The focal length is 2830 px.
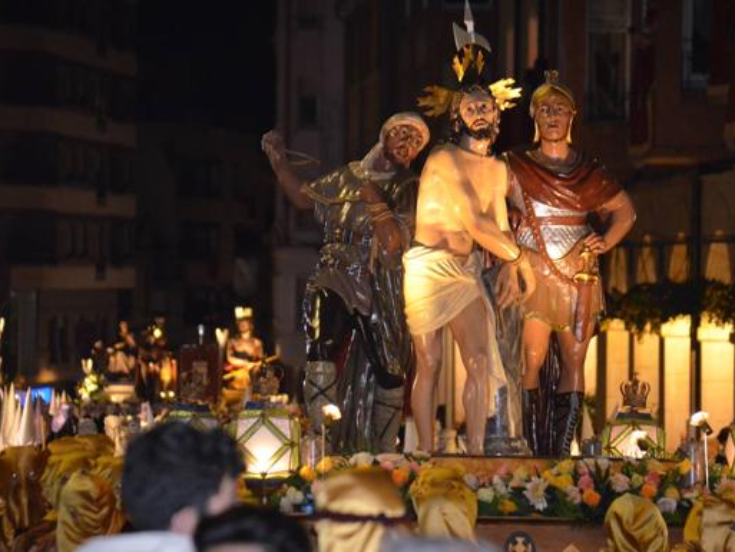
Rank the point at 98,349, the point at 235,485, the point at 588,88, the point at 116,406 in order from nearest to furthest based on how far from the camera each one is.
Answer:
1. the point at 235,485
2. the point at 116,406
3. the point at 588,88
4. the point at 98,349

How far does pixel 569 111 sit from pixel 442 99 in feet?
3.22

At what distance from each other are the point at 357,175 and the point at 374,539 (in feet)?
28.8

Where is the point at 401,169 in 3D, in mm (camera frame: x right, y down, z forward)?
(237, -729, 19439)

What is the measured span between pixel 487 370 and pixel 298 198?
2.68m

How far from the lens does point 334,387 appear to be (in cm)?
2009

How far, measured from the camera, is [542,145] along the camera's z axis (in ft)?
60.8

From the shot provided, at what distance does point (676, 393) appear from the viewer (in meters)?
33.0

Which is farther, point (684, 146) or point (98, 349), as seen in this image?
point (98, 349)

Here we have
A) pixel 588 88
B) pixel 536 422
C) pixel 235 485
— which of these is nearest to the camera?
pixel 235 485

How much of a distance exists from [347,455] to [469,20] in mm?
2967

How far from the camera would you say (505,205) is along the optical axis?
17755mm

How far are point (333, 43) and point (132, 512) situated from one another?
63631 mm

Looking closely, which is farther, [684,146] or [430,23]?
[430,23]

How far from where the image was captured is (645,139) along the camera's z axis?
33174 millimetres

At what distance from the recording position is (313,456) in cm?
1683

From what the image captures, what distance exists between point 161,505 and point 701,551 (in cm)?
667

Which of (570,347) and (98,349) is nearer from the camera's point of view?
(570,347)

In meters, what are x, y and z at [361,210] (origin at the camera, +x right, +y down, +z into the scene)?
(-0.04, -0.46, 19.66)

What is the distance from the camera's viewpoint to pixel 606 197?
727 inches

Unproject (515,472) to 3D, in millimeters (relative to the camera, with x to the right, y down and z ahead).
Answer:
(861, 1145, 16489)

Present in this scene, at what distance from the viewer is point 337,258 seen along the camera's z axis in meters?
19.9

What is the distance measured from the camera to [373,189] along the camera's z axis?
18.7 metres
